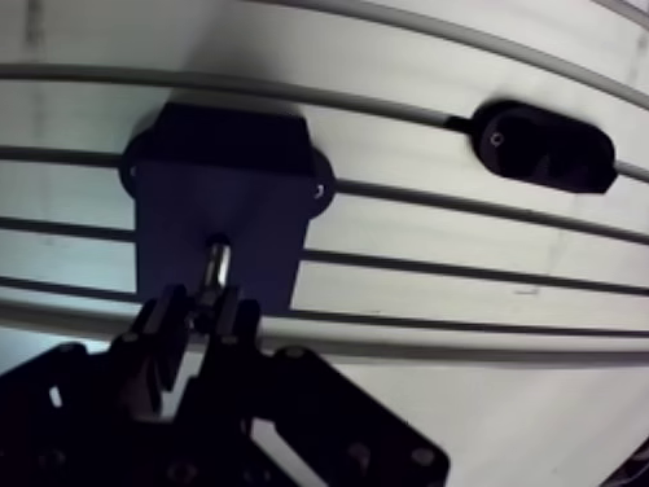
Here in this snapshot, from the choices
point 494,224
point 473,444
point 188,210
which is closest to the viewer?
point 188,210

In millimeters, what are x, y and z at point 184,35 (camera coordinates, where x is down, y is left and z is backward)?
(-103, 68, -223)

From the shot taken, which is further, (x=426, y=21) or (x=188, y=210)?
(x=426, y=21)

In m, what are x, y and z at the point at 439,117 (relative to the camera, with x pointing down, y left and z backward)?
(-0.072, -0.067, -0.274)

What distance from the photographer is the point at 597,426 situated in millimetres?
470

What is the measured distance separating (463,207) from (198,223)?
17.3 centimetres

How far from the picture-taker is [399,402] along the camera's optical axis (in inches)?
15.28

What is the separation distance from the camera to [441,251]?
1.043ft

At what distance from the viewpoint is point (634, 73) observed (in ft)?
0.84

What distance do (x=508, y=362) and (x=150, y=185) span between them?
0.32m

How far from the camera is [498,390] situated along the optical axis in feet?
1.30

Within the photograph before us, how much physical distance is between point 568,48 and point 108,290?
328mm

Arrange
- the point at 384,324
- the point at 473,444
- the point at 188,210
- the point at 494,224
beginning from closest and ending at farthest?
1. the point at 188,210
2. the point at 494,224
3. the point at 384,324
4. the point at 473,444

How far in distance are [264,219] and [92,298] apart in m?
0.17

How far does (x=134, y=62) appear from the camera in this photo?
8.90 inches

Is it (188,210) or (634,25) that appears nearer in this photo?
(188,210)

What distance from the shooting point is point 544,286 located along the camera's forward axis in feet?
1.15

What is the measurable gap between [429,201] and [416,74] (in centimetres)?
8.3

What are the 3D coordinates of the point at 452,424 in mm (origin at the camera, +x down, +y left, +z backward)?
(162, -118, -419)

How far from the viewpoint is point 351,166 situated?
0.28m

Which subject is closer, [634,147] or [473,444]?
[634,147]

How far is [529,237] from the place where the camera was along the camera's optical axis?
1.052 feet

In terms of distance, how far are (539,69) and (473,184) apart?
82 millimetres
